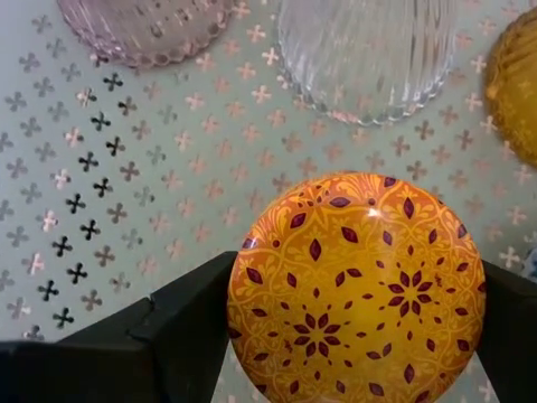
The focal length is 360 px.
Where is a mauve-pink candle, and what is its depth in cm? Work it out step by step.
Position in the image: (145, 26)
Endpoints: (76, 34), (219, 34)
Apparent size = 219 - 76 = 143 px
True size ≈ 5.4 cm
Depth = focal length * true size / apparent size = 360 * 5.4 / 143 = 13.6 cm
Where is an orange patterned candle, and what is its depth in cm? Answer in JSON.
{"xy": [358, 284], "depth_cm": 7.8}
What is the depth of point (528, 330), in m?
0.074
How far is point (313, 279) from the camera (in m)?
0.078
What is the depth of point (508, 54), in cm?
13.5
